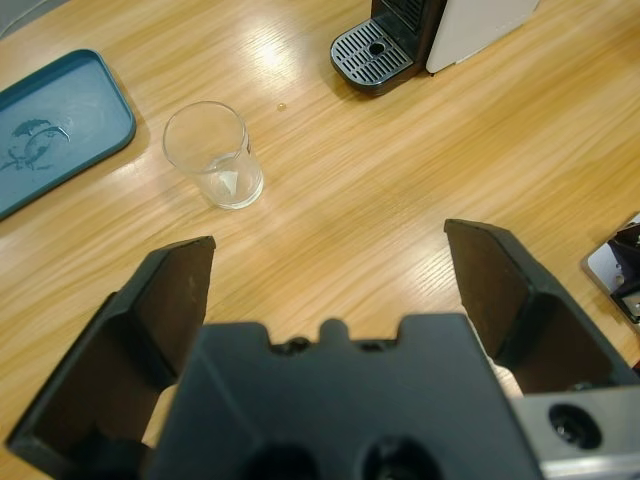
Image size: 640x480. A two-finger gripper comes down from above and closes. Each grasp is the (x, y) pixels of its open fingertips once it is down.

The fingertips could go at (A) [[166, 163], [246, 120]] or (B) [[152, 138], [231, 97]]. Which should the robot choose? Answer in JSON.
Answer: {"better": "A", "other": "slips"}

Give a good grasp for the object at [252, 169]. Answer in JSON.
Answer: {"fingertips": [[172, 177], [255, 130]]}

